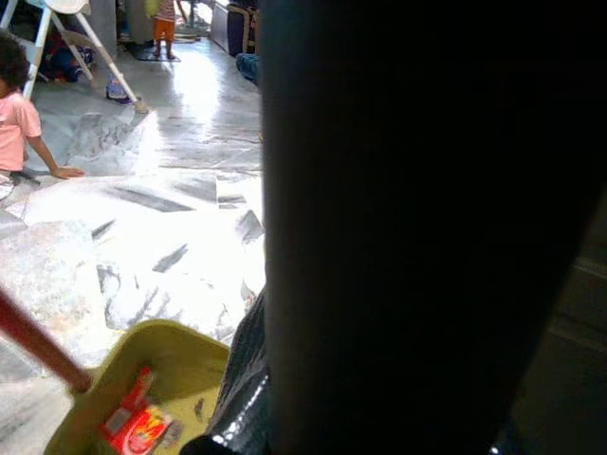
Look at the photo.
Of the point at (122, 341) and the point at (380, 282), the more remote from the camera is the point at (122, 341).
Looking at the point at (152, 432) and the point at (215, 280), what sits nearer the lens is the point at (152, 432).
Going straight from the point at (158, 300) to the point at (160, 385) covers 555 mm.
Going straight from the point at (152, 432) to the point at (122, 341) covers 134 mm.
